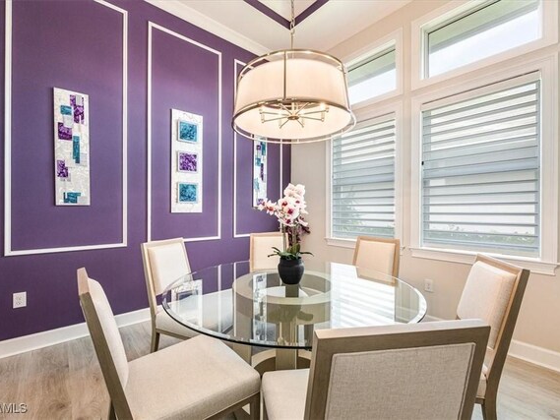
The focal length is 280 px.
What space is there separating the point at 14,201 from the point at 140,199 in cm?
92

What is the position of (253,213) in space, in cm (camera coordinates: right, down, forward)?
(-36, 5, 378)

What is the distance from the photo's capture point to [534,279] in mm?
2169

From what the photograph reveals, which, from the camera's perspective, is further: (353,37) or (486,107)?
(353,37)

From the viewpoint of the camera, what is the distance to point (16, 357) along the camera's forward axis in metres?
2.06

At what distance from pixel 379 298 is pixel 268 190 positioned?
2.59 metres

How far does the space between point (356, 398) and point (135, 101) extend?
301 cm

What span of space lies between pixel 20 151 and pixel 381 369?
2.79 m

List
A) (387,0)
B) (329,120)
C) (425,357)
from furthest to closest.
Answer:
(387,0)
(329,120)
(425,357)

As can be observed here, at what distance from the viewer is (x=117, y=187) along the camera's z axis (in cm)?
260

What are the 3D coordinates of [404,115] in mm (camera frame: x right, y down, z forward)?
(1293, -987, 2959)

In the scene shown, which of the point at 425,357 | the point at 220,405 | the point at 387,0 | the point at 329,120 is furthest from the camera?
the point at 387,0

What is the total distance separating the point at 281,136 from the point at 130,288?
2.09 meters

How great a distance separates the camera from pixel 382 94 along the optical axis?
315 cm

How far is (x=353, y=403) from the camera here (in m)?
0.67

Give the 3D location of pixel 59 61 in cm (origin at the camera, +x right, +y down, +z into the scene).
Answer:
(-183, -124, 229)

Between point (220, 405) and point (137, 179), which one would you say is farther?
point (137, 179)

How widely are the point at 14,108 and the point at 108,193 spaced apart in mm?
890

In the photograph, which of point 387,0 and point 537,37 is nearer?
point 537,37

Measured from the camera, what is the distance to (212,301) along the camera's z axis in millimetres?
1599

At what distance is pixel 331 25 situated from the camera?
328cm

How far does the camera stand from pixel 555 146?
2.07 m

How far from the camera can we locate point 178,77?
3.02 meters
